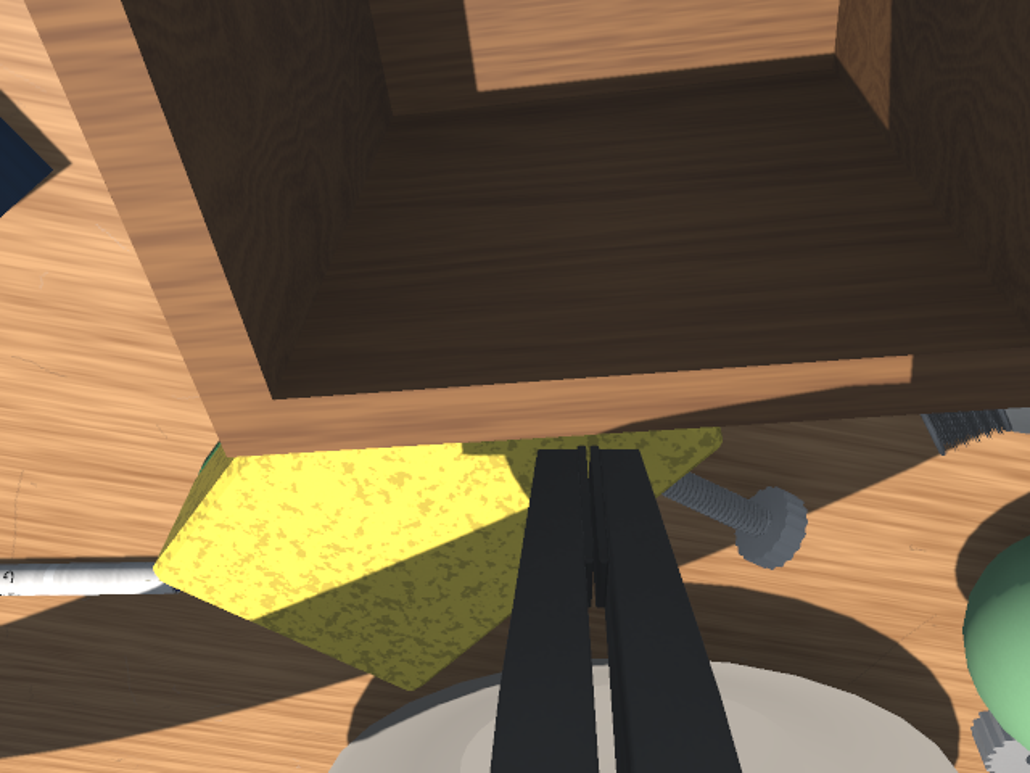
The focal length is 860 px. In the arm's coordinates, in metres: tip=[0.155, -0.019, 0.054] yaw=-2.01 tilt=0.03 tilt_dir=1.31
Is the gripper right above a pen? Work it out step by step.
Pen: at (81, 578)
Spot straight below the gripper: (585, 430)
Offset right in the picture ≈ -0.135 m
Offset up in the picture ≈ -0.084 m
Picture right, in the arm's axes = (cos(yaw), sin(yaw)) = (cos(-2.01), sin(-2.01)) = (-0.425, -0.905)
Picture up, in the arm's axes = (-sin(yaw), cos(yaw)) = (0.905, -0.425)
Move = offset right × picture right + offset up × picture up = -0.135 × (-0.425, -0.905) + (-0.084) × (0.905, -0.425) = (-0.019, 0.158) m
New position = tip + move = (0.155, -0.019) + (-0.019, 0.158) = (0.136, 0.139) m
Distance to move = √((-0.019)² + 0.158²) = 0.159 m
Lined up (within 0.02 m)? 0.159 ≥ 0.02, so no
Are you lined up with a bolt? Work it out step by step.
Bolt: at (757, 519)
Spot straight below the gripper: (585, 430)
Offset right in the picture ≈ 0.043 m
Offset up in the picture ≈ -0.048 m
Picture right, in the arm's axes = (cos(yaw), sin(yaw)) = (cos(-2.01), sin(-2.01)) = (-0.425, -0.905)
Picture up, in the arm's axes = (-sin(yaw), cos(yaw)) = (0.905, -0.425)
Move = offset right × picture right + offset up × picture up = 0.043 × (-0.425, -0.905) + (-0.048) × (0.905, -0.425) = (-0.062, -0.019) m
New position = tip + move = (0.155, -0.019) + (-0.062, -0.019) = (0.093, -0.038) m
Distance to move = √((-0.062)² + (-0.019)²) = 0.065 m
Lined up (within 0.02 m)? 0.065 ≥ 0.02, so no
